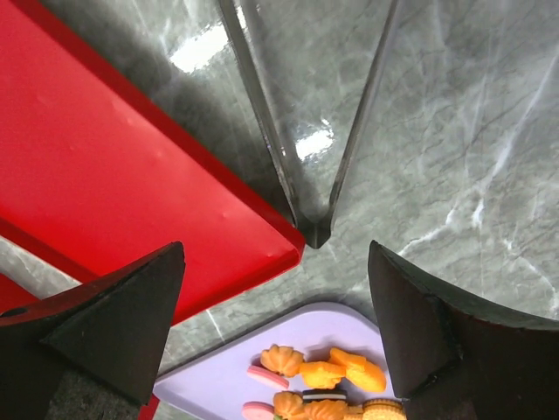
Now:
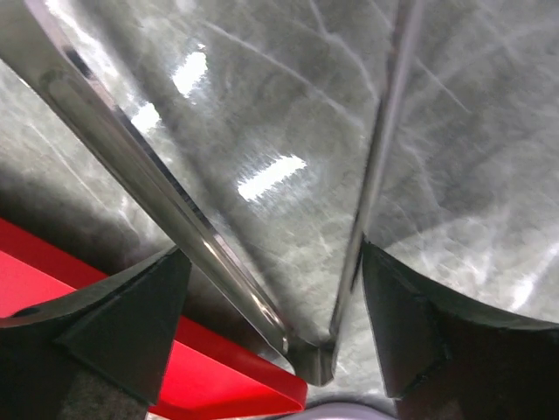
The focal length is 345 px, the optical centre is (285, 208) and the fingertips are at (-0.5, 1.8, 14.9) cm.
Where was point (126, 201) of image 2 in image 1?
[169, 25]
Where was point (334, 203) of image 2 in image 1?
[355, 36]
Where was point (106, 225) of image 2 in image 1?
[143, 54]
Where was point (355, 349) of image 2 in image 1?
[348, 227]
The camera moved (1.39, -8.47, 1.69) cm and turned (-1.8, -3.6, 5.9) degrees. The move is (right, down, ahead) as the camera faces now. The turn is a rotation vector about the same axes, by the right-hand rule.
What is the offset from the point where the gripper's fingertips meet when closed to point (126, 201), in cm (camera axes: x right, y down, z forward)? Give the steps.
In image 1: (169, 25)
Lens distortion: small
Corrected for the turn = (169, 25) rotated by (1.8, 3.6, -5.9) degrees = (172, 27)
Parallax in y = 27 − 201 = -174 px
Pixels from centre = 27 − 208 = -181 px
Depth = (focal length × move down − pixels from centre × move ahead) / parallax = (345 × (-8.47) − (-181) × 1.69) / (-174) = (-2922.15 − (-305.89)) / (-174) = -2616.26 / (-174) = 15.0 cm
Right of the camera = (x − centre x) × depth / focal length = (126 − 285) × 15.0 / 345 = -6.9 cm
Down from the camera = (y − centre y) × depth / focal length = (201 − 208) × 15.0 / 345 = -0.3 cm
Offset = (right, down, depth) − fingertips = (-6.9, -0.3, 15.0) − (-0.5, 1.8, 14.9) = (-6.4, -2.1, 0.1) cm
Between the fingers? no
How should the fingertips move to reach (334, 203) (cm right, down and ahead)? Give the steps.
In image 1: (355, 36)
Lens distortion: small
Corrected for the turn = (355, 36) rotated by (1.8, 3.6, -5.9) degrees = (360, 12)
Parallax in y = 12 − 203 = -191 px
Pixels from centre = 12 − 208 = -196 px
Depth = (focal length × move down − pixels from centre × move ahead) / parallax = (345 × (-8.47) − (-196) × 1.69) / (-191) = (-2922.15 − (-331.24)) / (-191) = -2590.91 / (-191) = 13.6 cm
Right of the camera = (x − centre x) × depth / focal length = (334 − 285) × 13.6 / 345 = 1.9 cm
Down from the camera = (y − centre y) × depth / focal length = (203 − 208) × 13.6 / 345 = -0.2 cm
Offset = (right, down, depth) − fingertips = (1.9, -0.2, 13.6) − (-0.5, 1.8, 14.9) = (2.4, -2.0, -1.3) cm
Between the fingers? no
